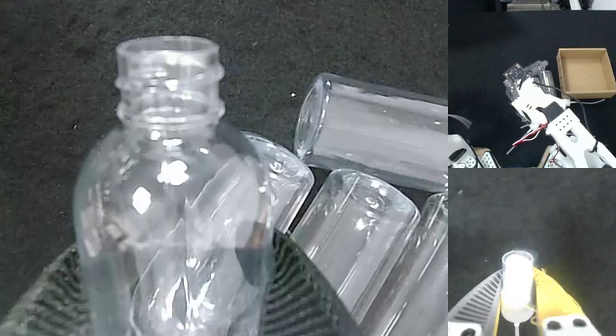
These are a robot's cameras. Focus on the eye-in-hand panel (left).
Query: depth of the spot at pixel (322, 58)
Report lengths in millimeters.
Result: Roughly 226 millimeters from the viewpoint.
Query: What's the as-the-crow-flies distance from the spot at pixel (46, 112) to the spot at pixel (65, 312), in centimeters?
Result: Approximately 12.6 centimeters.
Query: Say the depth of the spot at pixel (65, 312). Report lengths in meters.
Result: 0.111 meters, roughly.
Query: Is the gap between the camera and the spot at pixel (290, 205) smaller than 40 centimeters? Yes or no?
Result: yes
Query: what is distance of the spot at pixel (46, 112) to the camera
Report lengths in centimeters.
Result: About 21.0 centimeters from the camera.
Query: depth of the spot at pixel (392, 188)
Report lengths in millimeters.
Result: Close to 200 millimeters.
